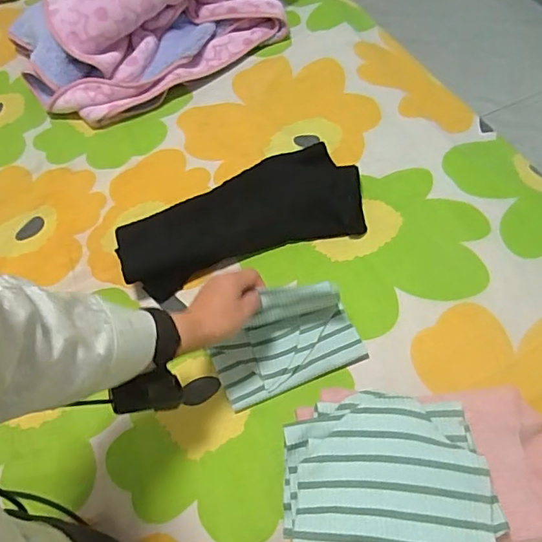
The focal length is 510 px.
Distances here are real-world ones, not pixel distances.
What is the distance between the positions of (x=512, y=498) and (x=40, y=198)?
797mm

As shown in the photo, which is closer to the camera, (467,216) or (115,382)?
(115,382)

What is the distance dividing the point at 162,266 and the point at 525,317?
0.473 meters

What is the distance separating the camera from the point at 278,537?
53.4 centimetres

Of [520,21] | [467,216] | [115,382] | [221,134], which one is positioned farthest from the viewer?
[520,21]

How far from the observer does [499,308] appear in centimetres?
64.6

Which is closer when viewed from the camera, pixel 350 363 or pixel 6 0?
pixel 350 363

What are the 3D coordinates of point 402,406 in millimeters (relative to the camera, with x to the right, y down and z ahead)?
(134, 138, 521)

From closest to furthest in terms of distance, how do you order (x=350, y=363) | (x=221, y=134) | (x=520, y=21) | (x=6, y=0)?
(x=350, y=363) < (x=221, y=134) < (x=6, y=0) < (x=520, y=21)

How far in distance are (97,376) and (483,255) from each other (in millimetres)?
514

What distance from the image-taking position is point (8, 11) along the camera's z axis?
1192 mm

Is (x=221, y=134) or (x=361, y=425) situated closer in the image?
(x=361, y=425)

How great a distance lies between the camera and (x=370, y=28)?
1.015 metres

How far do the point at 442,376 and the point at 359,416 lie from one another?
14.6 cm

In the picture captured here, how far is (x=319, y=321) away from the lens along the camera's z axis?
657 mm

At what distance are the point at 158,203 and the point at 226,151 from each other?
143 millimetres

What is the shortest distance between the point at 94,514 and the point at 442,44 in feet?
5.917

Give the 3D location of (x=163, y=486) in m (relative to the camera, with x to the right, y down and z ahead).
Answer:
(-0.119, 0.239, 0.571)

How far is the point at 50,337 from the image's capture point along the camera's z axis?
0.391m

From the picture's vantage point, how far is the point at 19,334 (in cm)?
36.5

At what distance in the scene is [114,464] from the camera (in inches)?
23.29

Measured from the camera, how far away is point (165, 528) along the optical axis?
55.2 centimetres

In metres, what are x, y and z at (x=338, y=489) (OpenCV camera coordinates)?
(0.063, 0.204, 0.480)
